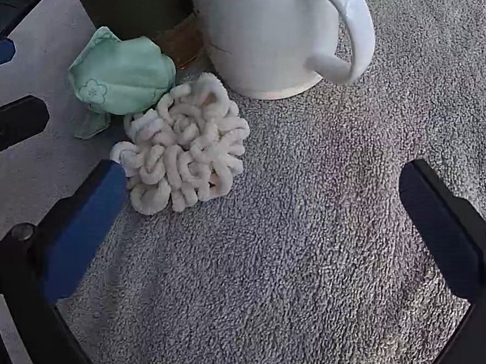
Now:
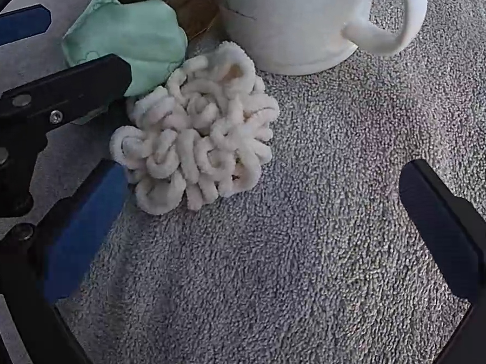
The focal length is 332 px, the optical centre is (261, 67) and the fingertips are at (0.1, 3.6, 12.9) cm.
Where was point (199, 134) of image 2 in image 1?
[182, 149]
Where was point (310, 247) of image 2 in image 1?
[272, 244]
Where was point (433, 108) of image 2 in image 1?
[389, 128]
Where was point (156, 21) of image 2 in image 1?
[144, 56]
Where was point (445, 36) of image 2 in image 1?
[408, 62]
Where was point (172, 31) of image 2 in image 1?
[157, 63]
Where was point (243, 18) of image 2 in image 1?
[221, 51]
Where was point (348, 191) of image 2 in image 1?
[307, 199]
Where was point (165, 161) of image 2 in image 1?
[153, 171]
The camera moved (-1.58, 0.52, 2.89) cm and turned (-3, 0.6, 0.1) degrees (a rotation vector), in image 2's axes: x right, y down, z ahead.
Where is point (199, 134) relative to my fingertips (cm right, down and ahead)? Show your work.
Same point in image 1: (182, 149)
Lens distortion: too large to triangulate
Estimated depth ≈ 13.1 cm
Right of the camera = (x - centre x) × depth / focal length = (199 - 261) × 13.1 / 332 = -2.4 cm
Down from the camera = (y - centre y) × depth / focal length = (134 - 67) × 13.1 / 332 = 2.6 cm
From the fingertips = (right, down, depth) - fingertips = (-2.4, 2.6, 13.1) - (0.1, 3.6, 12.9) = (-2.5, -1.0, 0.2) cm
Between the fingers? maybe
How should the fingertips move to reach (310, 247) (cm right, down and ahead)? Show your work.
Same point in image 1: (272, 244)
Lens distortion: too large to triangulate
Estimated depth ≈ 11.8 cm
Right of the camera ≈ 2.0 cm
Down from the camera ≈ 7.2 cm
From the fingertips = (right, down, depth) - fingertips = (2.0, 7.2, 11.8) - (0.1, 3.6, 12.9) = (1.9, 3.6, -1.1) cm
Between the fingers? no
